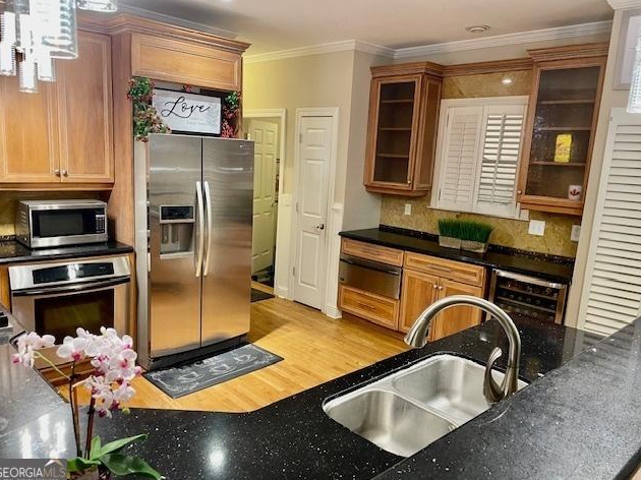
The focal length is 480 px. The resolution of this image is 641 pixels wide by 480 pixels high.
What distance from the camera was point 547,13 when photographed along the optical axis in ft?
11.0

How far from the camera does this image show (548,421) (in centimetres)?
106

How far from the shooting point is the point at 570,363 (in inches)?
55.1

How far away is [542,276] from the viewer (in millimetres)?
3414

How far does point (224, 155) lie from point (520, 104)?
2.47 meters

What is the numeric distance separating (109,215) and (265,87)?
2.52 metres

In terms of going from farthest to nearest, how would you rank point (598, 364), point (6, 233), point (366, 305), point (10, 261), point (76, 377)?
point (366, 305) > point (6, 233) > point (10, 261) > point (598, 364) > point (76, 377)

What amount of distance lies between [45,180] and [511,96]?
3.68m

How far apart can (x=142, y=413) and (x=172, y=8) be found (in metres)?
3.35

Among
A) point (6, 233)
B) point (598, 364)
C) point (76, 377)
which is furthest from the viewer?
point (6, 233)

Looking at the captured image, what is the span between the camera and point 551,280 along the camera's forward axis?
3.39m

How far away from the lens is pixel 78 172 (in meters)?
3.38

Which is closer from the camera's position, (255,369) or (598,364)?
(598,364)

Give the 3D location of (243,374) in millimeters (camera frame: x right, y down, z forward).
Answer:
(-571, 1001, 3530)

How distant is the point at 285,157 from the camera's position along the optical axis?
527cm

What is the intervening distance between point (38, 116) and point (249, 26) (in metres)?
1.88

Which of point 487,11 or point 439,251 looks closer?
point 487,11

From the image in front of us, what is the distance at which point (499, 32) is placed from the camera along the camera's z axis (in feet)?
12.8

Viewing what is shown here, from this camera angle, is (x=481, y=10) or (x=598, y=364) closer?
(x=598, y=364)

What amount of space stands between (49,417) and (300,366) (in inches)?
101

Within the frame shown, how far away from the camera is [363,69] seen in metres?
4.60

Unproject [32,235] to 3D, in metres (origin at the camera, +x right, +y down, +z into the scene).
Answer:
(-1.93, -0.03, 3.18)

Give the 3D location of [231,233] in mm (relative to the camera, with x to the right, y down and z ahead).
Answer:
(-698, -52, 3723)
